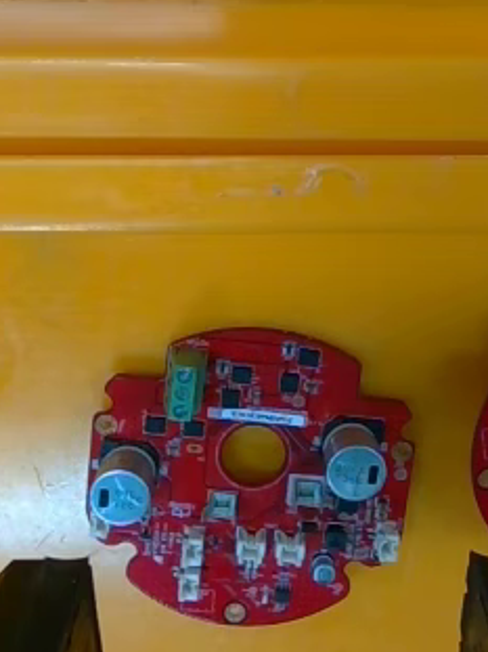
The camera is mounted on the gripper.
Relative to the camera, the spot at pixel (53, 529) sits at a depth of 27 centimeters.
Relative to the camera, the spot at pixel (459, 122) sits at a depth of 14 centimeters.
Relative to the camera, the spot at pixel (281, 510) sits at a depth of 25 centimeters.
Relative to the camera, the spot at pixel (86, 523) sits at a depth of 26 centimeters.
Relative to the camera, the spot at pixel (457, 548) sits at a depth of 26 centimeters.
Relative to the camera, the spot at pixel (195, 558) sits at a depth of 25 centimeters.
